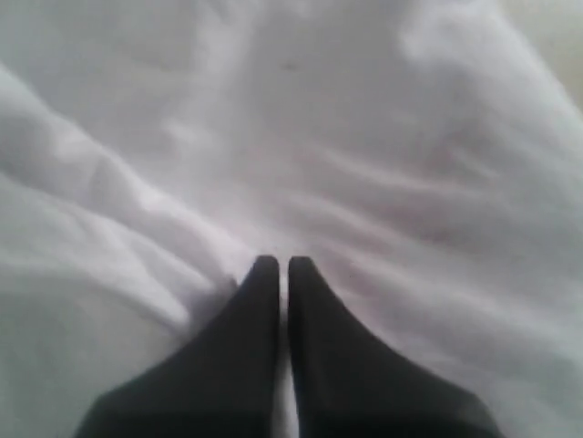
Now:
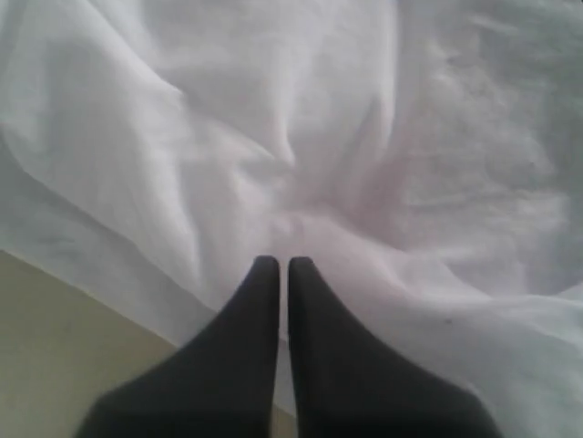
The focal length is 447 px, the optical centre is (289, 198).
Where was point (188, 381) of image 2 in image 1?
on the gripper
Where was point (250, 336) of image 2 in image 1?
on the gripper
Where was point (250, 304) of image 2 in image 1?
on the gripper
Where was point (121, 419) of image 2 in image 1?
on the gripper
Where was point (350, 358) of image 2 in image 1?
on the gripper
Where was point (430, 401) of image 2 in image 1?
on the gripper
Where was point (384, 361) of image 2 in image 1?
on the gripper
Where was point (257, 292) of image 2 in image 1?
on the gripper
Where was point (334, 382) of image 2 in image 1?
on the gripper
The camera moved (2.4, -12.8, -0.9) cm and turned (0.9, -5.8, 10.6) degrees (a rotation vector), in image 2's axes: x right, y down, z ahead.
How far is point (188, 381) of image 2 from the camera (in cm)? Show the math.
In image 1: it moves with the camera, so can't triangulate
Estimated depth ≈ 6.1 cm
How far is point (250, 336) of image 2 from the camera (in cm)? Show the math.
In image 1: it moves with the camera, so can't triangulate
Estimated depth ≈ 7.8 cm
